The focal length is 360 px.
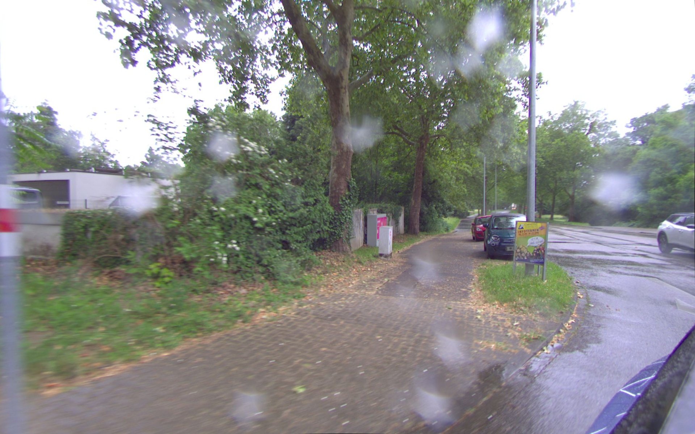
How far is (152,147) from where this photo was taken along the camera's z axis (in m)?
5.86

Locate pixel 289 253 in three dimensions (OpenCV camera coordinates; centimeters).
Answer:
(-113, 83, 760)

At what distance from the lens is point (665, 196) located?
36306 mm

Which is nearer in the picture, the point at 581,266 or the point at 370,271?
the point at 370,271

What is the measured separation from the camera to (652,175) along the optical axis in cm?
3805

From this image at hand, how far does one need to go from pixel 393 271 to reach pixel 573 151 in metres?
58.2

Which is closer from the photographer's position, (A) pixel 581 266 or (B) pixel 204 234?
(B) pixel 204 234

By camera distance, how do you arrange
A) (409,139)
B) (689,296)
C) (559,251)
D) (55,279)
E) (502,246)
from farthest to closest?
1. (409,139)
2. (559,251)
3. (502,246)
4. (689,296)
5. (55,279)

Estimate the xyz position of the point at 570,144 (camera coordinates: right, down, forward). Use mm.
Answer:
(35760, -10285, 56461)

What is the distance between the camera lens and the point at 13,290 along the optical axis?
471cm

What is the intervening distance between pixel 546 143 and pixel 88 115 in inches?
2605

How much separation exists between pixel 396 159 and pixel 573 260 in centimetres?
2047

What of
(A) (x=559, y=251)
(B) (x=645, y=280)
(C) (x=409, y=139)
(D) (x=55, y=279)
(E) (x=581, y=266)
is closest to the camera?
(D) (x=55, y=279)

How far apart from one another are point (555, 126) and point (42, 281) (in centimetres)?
6752

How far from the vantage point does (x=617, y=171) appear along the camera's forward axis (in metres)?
50.4

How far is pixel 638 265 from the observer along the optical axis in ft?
35.0

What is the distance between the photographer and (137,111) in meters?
5.84

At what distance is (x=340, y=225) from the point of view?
10.7 meters

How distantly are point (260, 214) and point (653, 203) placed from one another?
44956mm

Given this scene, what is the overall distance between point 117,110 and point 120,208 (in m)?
1.80

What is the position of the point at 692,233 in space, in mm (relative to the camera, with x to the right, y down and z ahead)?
(12174, 700, 12508)

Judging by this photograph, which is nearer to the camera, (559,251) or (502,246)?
(502,246)

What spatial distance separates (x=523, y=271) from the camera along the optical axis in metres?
8.09
